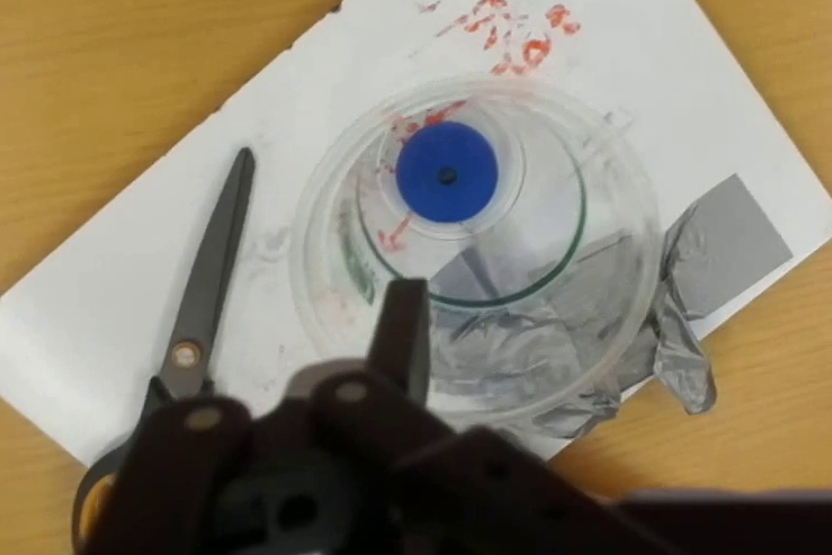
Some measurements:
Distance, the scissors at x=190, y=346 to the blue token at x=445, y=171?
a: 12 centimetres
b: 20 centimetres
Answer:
a: 12 centimetres
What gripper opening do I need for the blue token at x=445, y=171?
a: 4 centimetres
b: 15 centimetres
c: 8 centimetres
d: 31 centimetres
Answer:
a: 4 centimetres
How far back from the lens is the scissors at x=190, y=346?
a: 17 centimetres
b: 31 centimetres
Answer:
b: 31 centimetres
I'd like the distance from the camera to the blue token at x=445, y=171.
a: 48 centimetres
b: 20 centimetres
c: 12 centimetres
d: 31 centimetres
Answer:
d: 31 centimetres
